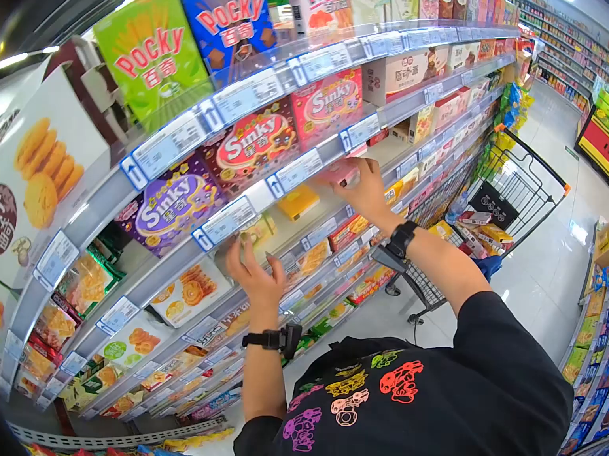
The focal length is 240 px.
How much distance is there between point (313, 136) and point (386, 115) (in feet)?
0.528

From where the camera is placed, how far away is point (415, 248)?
39.1 centimetres

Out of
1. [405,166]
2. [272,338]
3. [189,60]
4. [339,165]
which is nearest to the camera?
[189,60]

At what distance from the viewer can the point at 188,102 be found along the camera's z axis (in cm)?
21.0

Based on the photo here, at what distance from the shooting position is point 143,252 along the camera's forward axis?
0.345 meters

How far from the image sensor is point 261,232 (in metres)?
0.512

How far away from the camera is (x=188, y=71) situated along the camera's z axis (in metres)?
0.186

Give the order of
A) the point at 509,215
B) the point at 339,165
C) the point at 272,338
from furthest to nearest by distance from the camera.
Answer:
the point at 509,215 → the point at 339,165 → the point at 272,338

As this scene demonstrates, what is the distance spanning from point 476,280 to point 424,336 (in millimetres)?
1140

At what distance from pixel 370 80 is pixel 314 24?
0.694 ft

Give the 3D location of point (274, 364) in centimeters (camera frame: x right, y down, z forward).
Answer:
(-5.6, 23.9, 37.9)

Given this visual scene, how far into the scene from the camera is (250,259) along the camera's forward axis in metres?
0.374

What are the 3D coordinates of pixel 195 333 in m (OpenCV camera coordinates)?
(-0.248, 0.234, 0.471)

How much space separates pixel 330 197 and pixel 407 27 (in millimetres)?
414

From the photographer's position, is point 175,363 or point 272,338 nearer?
point 272,338

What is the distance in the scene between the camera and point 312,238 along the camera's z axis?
1.751 feet

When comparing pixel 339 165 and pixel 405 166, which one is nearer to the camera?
pixel 339 165

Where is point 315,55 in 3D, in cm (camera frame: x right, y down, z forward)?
(0.9, -21.2, 24.5)

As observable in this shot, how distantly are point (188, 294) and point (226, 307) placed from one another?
0.093m

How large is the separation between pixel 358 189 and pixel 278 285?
23.1 cm

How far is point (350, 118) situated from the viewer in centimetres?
38.7

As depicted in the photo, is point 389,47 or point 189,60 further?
point 389,47

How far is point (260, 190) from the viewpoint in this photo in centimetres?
34.4
